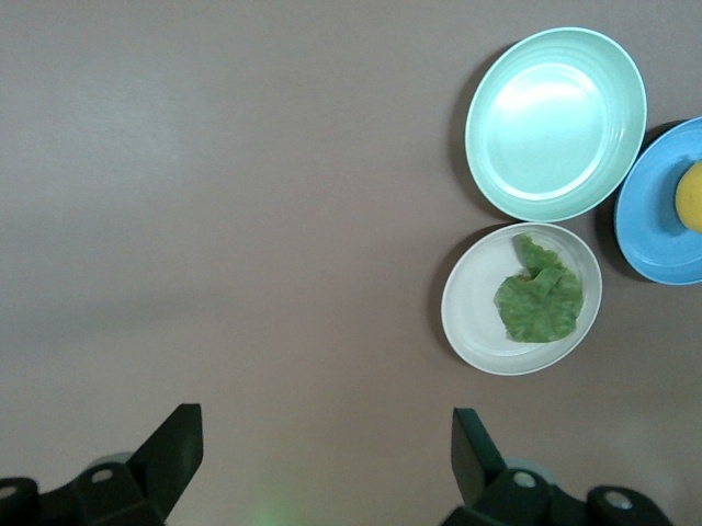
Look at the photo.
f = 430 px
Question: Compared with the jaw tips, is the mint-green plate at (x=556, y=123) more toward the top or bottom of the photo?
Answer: The mint-green plate at (x=556, y=123) is nearer the top of the photo than the jaw tips.

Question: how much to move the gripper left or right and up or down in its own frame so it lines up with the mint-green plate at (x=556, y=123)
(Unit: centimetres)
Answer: Go 23.3cm right and 19.4cm up.

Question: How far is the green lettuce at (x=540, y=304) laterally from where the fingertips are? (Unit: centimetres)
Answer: That's 24.0cm right.

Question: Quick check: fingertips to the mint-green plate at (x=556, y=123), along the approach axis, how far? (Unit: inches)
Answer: 12.6in along the approach axis.

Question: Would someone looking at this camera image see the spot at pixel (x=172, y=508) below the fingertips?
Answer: Yes.

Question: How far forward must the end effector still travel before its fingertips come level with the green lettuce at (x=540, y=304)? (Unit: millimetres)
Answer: Something like 361mm.

